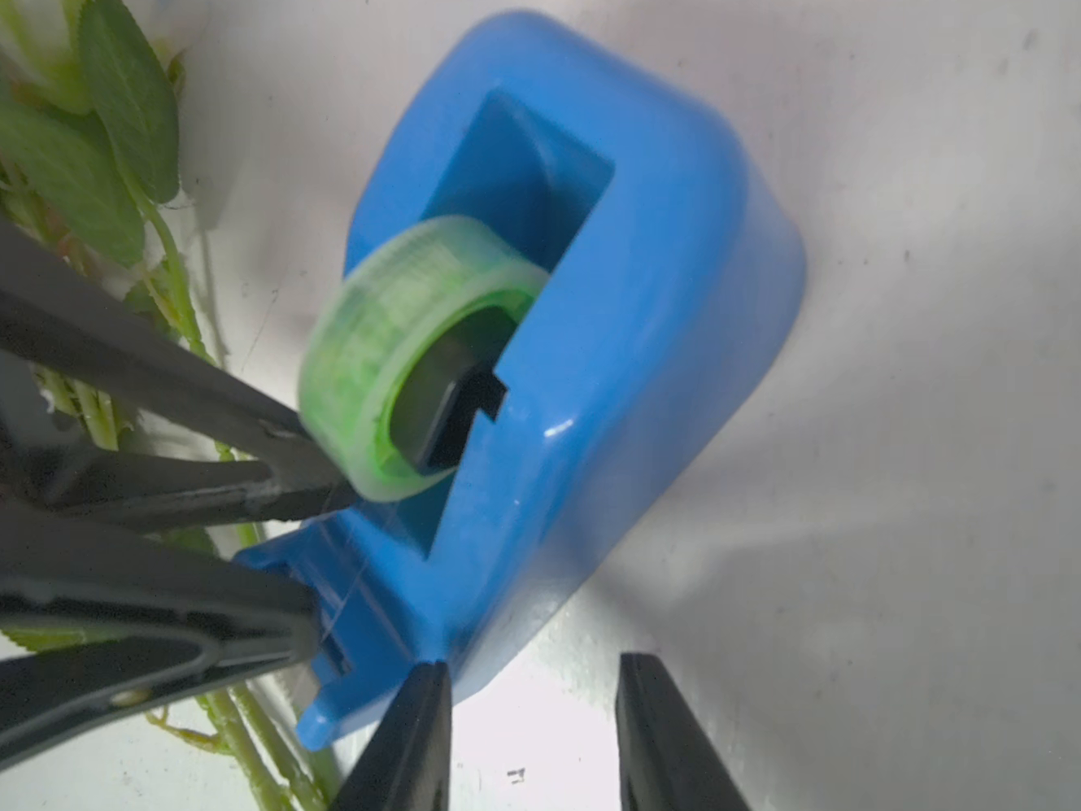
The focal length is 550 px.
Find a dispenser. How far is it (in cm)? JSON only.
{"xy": [652, 294], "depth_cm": 6.7}
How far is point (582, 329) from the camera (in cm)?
7.1
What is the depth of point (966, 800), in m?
0.082
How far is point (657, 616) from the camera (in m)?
0.107
